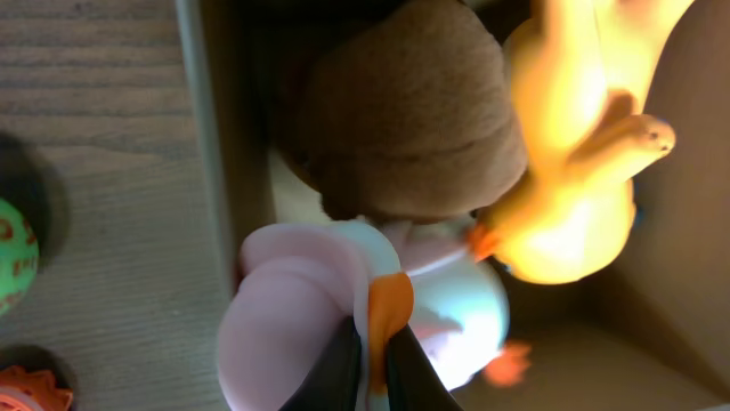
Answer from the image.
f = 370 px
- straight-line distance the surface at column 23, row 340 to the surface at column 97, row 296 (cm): 4.5
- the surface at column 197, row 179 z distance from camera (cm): 19.6
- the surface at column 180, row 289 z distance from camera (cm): 20.3
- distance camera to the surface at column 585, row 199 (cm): 14.1
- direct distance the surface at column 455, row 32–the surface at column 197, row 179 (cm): 14.9
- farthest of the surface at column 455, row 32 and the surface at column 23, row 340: surface at column 23, row 340
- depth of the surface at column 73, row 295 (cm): 19.7
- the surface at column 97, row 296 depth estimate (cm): 19.8
